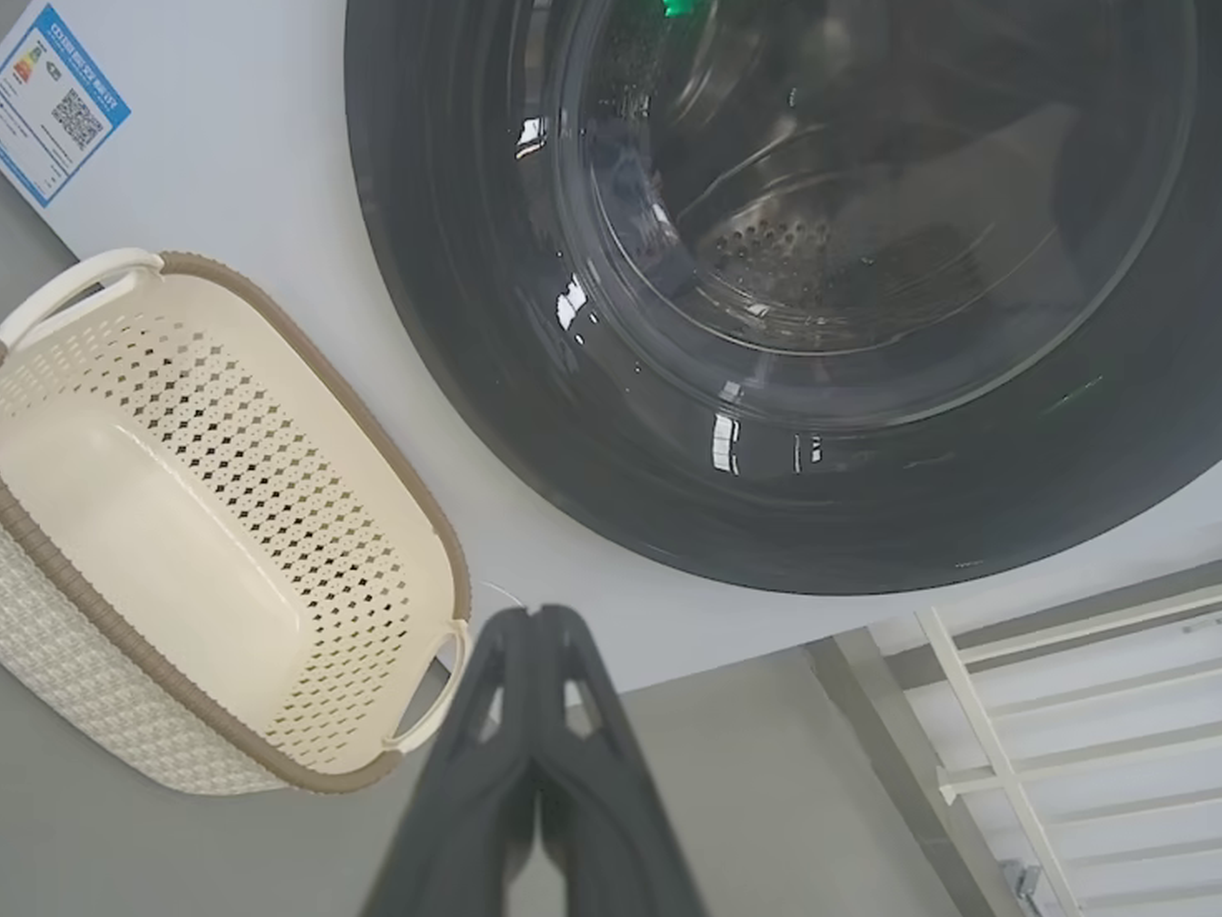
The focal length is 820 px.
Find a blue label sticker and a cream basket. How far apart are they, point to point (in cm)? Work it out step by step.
Blue label sticker: pixel (45, 115), depth: about 47.0 cm
Cream basket: pixel (178, 535), depth: about 54.4 cm
Gap across the image: about 25.7 cm
Depth gap = 54.4 - 47.0 = 7.4 cm
Straight-line distance = sqrt(gap across the image^2 + depth gap^2) = sqrt(25.7^2 + 7.4^2) = 26.7 cm
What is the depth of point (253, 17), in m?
0.412
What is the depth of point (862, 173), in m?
0.409
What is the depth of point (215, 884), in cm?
47.0
